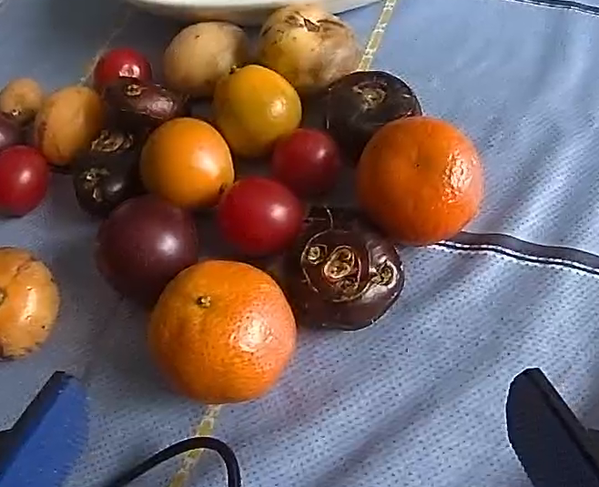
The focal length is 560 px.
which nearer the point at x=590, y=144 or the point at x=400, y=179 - the point at x=400, y=179
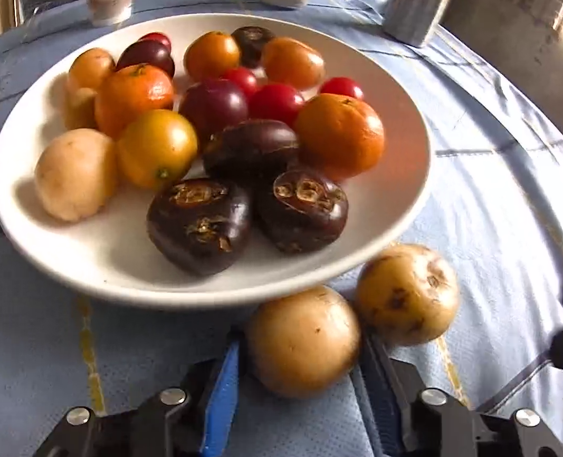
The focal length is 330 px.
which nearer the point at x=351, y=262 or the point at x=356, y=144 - the point at x=351, y=262
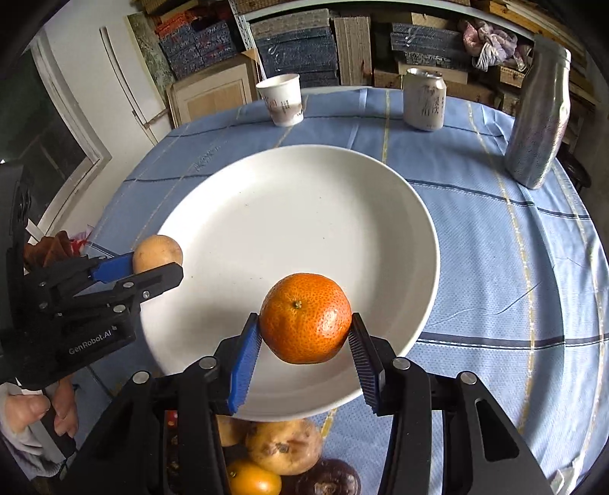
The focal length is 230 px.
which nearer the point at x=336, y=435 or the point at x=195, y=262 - the point at x=336, y=435
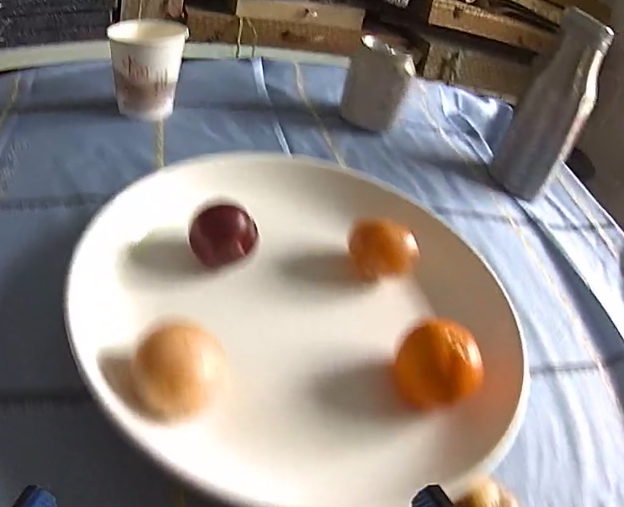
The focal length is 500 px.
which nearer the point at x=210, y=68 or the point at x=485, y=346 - the point at x=485, y=346
